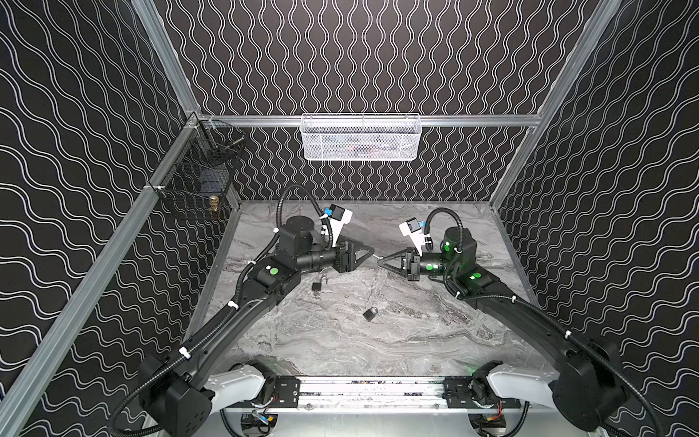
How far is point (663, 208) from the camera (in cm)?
105.5
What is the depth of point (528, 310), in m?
0.50
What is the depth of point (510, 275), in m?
1.00
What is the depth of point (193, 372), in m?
0.40
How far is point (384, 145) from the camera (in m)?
0.96
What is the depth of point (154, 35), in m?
0.74
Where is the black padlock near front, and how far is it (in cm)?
(315, 286), 95.9 cm
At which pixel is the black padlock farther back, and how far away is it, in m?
(369, 314), 0.897 m
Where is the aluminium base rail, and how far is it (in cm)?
(298, 394), 75.4 cm
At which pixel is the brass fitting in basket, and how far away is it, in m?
(213, 199), 0.825 m
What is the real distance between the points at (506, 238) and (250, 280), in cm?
107.5
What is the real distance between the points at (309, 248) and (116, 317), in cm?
48.6
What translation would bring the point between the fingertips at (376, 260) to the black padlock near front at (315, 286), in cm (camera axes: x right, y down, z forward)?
-19.1, 12.0, 26.3
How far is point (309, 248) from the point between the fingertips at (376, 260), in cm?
20.3
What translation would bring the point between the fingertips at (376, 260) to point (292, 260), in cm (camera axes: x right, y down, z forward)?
-18.4, -1.7, -15.3
